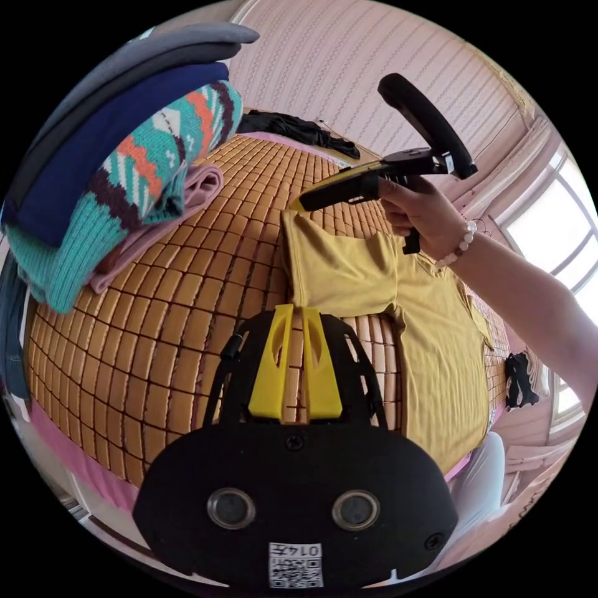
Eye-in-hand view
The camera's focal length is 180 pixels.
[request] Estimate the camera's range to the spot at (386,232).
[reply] Approx. 39.8 centimetres
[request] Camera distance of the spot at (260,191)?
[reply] Approx. 28.9 centimetres
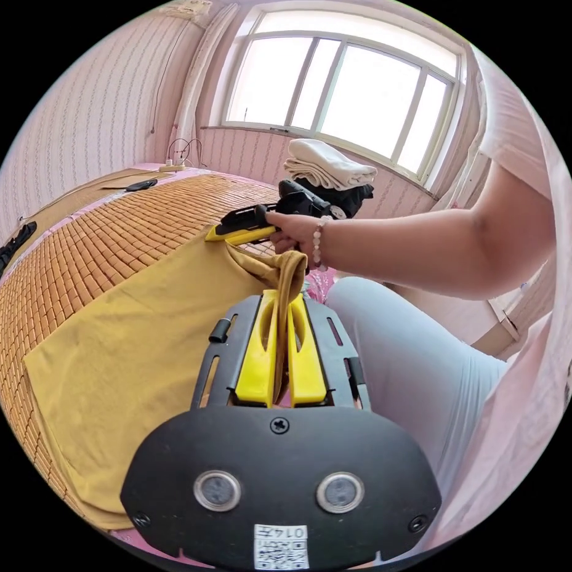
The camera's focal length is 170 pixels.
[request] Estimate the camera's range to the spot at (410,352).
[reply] Approx. 18.1 centimetres
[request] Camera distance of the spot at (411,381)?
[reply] Approx. 16.1 centimetres
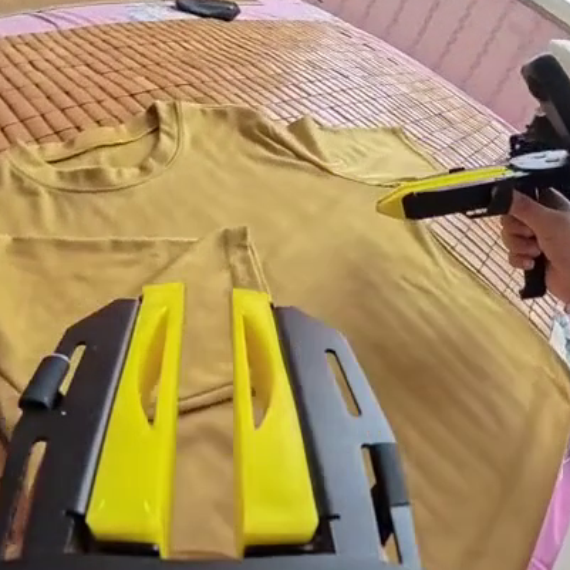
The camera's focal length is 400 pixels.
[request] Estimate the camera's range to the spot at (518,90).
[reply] Approx. 137.3 centimetres
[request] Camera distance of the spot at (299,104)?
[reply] Approx. 58.5 centimetres
